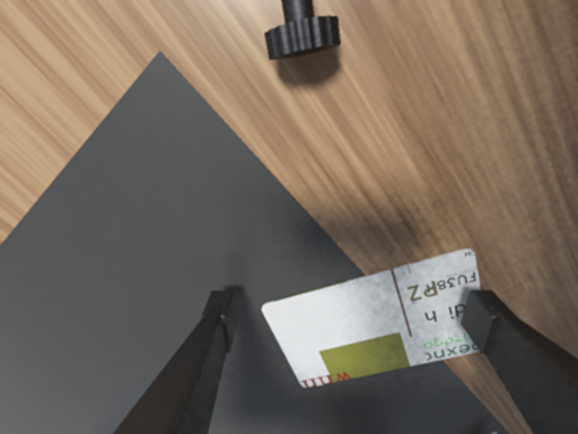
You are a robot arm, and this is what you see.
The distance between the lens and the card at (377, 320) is 12.7 cm.
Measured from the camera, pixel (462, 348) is 13.1 cm away.
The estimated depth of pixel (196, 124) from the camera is 9.7 cm.
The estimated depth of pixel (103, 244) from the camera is 11.8 cm.
